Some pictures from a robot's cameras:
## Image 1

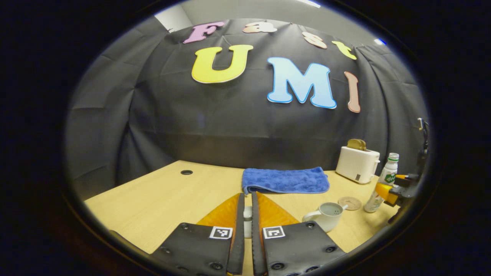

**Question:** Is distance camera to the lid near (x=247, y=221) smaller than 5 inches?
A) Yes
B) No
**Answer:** A

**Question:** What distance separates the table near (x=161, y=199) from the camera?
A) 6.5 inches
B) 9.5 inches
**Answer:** B

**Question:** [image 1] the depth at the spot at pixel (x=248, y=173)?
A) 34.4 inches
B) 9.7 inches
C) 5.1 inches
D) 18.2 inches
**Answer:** D

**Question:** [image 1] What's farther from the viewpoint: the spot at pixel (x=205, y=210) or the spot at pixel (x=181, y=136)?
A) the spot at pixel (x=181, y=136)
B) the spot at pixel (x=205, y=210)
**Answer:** A

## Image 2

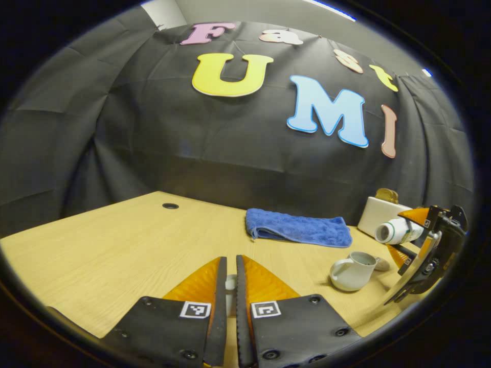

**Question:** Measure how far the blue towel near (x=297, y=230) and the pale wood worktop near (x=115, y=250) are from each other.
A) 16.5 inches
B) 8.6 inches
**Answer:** A

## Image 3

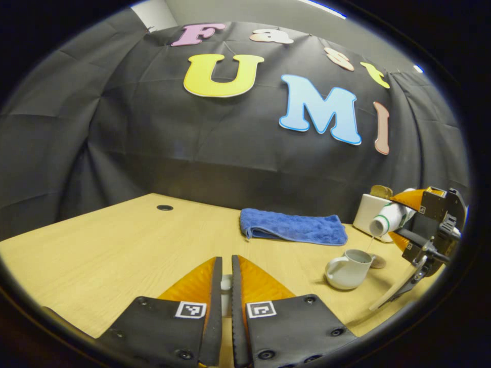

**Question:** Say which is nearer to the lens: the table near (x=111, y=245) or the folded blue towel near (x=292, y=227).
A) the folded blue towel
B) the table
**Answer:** B

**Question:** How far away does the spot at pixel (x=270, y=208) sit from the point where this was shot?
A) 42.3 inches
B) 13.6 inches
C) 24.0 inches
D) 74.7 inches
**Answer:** C

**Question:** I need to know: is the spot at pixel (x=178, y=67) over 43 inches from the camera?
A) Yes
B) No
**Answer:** B

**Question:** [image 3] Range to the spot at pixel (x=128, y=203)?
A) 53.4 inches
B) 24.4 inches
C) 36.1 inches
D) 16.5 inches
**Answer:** D

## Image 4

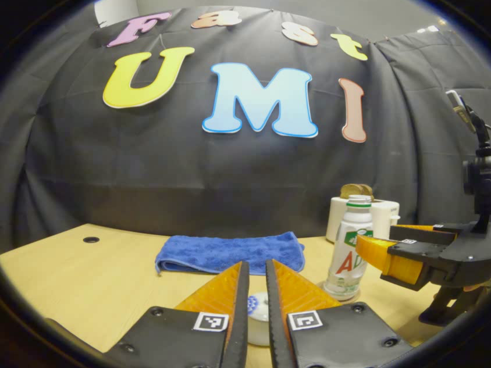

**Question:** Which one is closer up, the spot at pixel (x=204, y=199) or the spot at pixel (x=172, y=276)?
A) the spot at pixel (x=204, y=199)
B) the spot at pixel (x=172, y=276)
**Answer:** B

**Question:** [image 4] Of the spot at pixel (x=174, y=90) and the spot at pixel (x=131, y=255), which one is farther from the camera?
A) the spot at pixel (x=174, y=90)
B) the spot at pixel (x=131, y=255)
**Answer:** A

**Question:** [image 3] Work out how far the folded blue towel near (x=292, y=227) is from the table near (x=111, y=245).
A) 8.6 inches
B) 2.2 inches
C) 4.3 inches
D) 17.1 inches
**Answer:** D

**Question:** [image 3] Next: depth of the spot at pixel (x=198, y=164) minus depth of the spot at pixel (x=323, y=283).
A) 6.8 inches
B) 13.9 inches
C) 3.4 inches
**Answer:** B

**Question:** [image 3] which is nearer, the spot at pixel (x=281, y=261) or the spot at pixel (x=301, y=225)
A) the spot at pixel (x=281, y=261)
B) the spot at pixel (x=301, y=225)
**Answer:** A

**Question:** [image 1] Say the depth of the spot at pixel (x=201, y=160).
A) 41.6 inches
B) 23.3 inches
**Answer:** B

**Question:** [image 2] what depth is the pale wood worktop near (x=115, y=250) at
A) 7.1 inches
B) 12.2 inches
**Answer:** A

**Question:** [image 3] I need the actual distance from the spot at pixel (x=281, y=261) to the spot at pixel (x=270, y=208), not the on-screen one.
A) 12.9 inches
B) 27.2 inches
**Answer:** A

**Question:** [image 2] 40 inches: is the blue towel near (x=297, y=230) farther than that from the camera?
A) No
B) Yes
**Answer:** A

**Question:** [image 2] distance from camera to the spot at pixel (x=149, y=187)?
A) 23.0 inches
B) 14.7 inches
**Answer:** A

